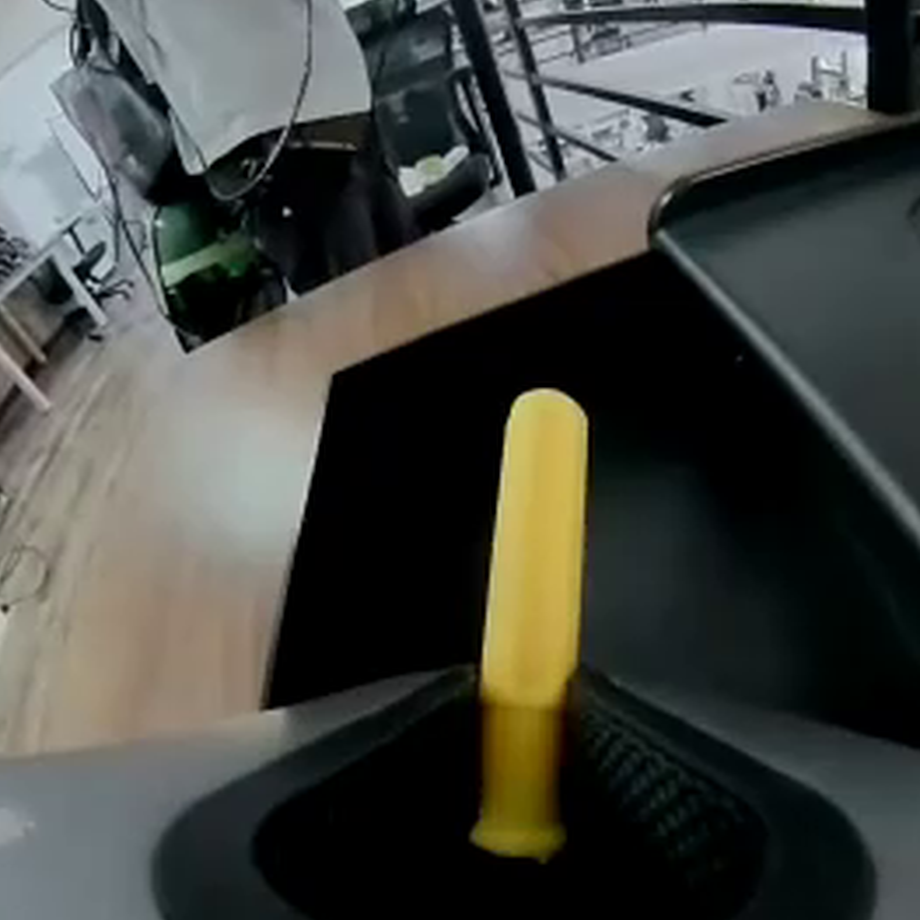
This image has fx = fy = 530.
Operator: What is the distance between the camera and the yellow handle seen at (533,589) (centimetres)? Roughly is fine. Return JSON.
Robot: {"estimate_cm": 10}
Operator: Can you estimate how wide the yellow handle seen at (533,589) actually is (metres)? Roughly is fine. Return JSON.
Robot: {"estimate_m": 0.02}
